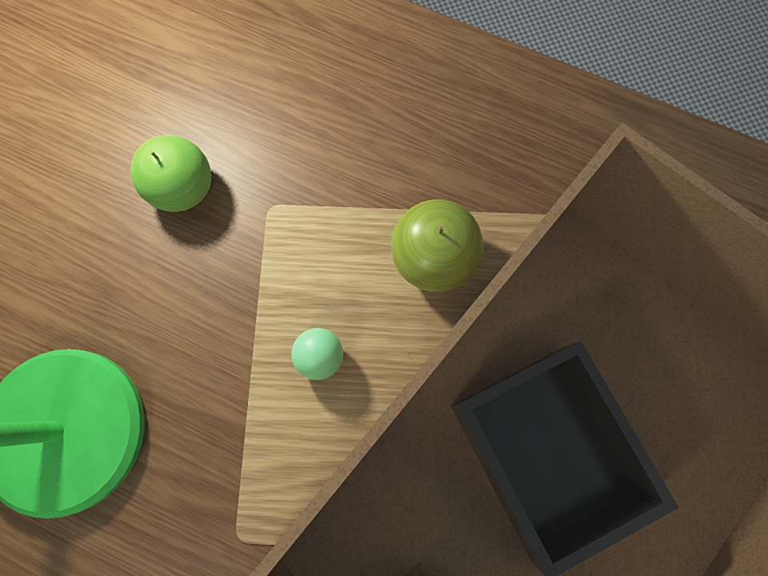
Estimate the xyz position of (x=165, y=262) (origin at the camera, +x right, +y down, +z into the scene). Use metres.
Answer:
(-0.186, -0.021, 0.456)

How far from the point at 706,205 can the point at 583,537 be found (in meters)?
0.237

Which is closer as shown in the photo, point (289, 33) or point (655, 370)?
point (655, 370)

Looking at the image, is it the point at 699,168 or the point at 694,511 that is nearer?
the point at 694,511

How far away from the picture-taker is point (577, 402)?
16.46 inches

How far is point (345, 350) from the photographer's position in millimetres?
436

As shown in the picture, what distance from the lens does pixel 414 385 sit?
31.1 cm

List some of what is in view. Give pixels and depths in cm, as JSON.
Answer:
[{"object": "tray", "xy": [563, 459], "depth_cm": 40.9}]

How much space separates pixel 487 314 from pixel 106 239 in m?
0.331

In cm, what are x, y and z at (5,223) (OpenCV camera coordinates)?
(-33.0, -5.6, 46.6)

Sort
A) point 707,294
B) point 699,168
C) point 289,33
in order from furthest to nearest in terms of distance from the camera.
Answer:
point 289,33 > point 699,168 > point 707,294

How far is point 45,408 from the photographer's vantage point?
0.413 m

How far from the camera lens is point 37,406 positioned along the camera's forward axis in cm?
41.3

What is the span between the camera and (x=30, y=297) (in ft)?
1.480

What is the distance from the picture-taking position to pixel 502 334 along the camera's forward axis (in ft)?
1.423

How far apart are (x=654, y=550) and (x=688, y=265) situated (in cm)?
21.5

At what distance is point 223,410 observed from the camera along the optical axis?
0.428 metres
